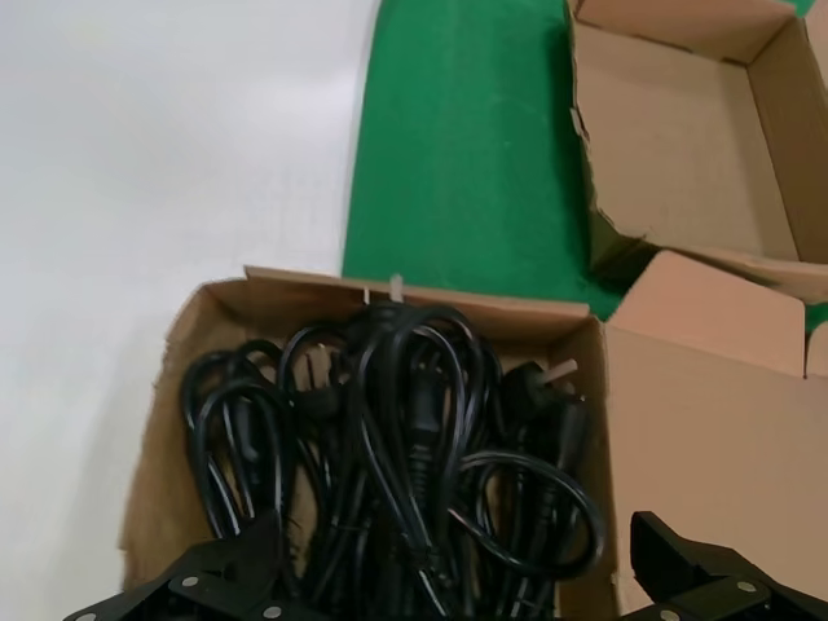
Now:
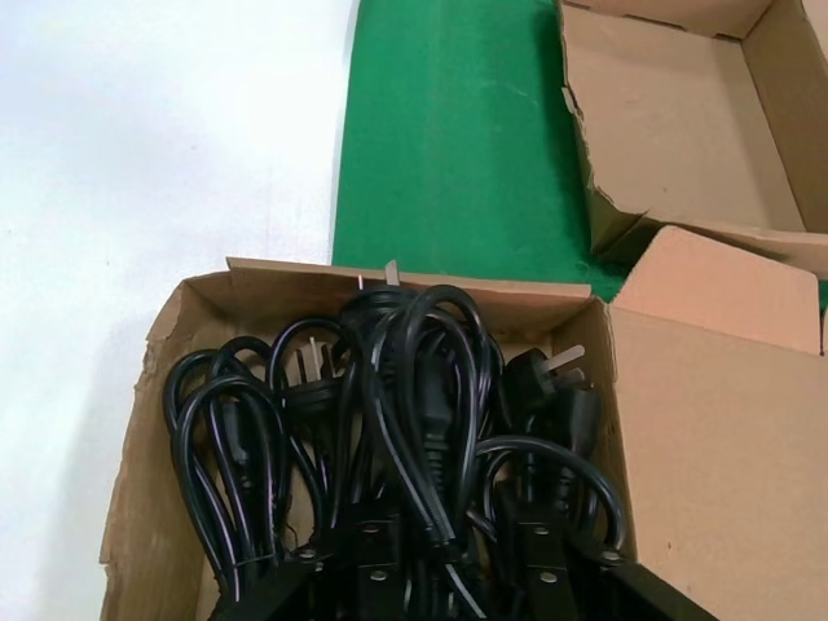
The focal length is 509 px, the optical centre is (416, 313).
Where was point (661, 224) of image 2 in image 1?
[658, 248]
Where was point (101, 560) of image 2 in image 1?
[118, 546]
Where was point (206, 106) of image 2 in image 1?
[225, 111]
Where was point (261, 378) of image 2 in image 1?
[272, 380]
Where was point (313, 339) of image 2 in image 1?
[322, 345]
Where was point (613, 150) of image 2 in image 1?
[617, 170]
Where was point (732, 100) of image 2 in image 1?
[735, 124]
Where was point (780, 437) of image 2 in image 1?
[761, 456]
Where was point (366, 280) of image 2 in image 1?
[372, 293]
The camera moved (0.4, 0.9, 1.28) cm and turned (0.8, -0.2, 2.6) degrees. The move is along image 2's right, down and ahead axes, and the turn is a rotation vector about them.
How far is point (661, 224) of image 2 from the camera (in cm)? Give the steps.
Match in image 1: (658, 248)
Lens distortion: small
With the camera's turn undone = (658, 248) rotated by (-0.8, 0.2, -2.6) degrees = (657, 244)
Parallax in y = 244 - 224 = 20 px
Pixels from centre = 244 - 313 = -69 px
Depth = (focal length · move down - pixels from centre · move ahead) / parallax = (509 · 0.9 - (-69) · 1.28) / 20 = (458.1 - (-88.32)) / 20 = 546.42 / 20 = 27.3 cm
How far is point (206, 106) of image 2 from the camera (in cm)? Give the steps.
Match in image 1: (225, 111)
Lens distortion: small
With the camera's turn undone = (225, 111) rotated by (-0.8, 0.2, -2.6) degrees = (219, 128)
Parallax in y = 128 - 106 = 22 px
Pixels from centre = 128 - 313 = -185 px
Depth = (focal length · move down - pixels from centre · move ahead) / parallax = (509 · 0.9 - (-185) · 1.28) / 22 = (458.1 - (-236.8)) / 22 = 694.9 / 22 = 31.6 cm
